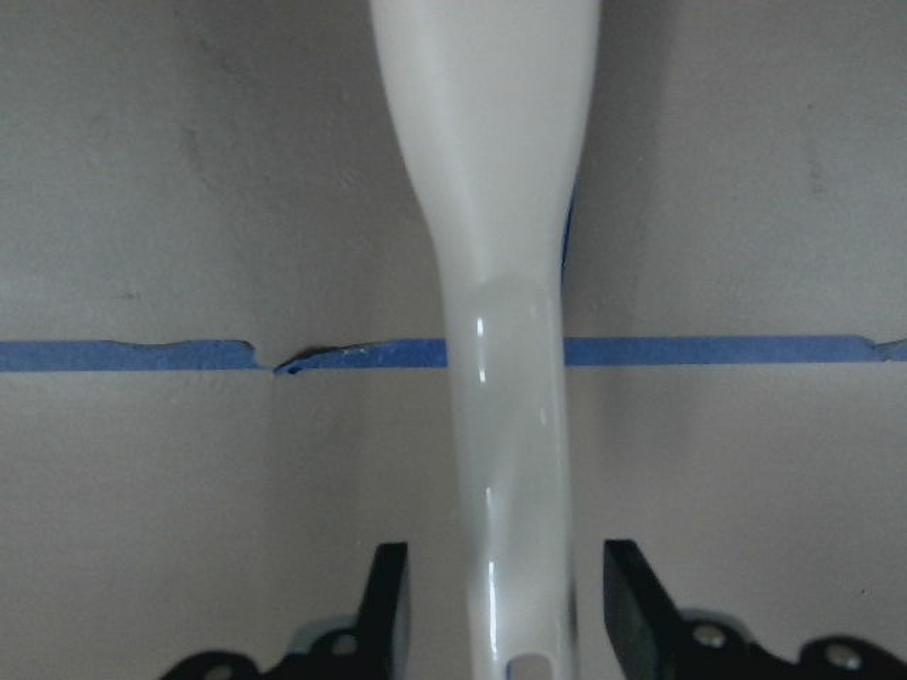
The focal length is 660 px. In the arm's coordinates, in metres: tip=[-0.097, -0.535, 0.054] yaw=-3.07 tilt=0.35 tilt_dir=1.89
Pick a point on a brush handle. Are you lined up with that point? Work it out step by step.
Brush handle: at (486, 77)
Where the gripper would land: (505, 578)
Error right in the image ≈ -0.004 m
Error up in the image ≈ 0.114 m
Image right, in the arm's axes = (cos(yaw), sin(yaw)) = (cos(-3.07), sin(-3.07)) = (-0.997, -0.072)
Image up, in the arm's axes = (-sin(yaw), cos(yaw)) = (0.072, -0.997)
Move = error right × image right + error up × image up = -0.004 × (-0.997, -0.072) + 0.114 × (0.072, -0.997) = (0.012, -0.113) m
New position = tip + move = (-0.097, -0.535) + (0.012, -0.113) = (-0.085, -0.648) m
Distance to move = √(0.012² + (-0.113)²) = 0.114 m
Lined up (within 0.02 m)? 0.114 ≥ 0.02, so no
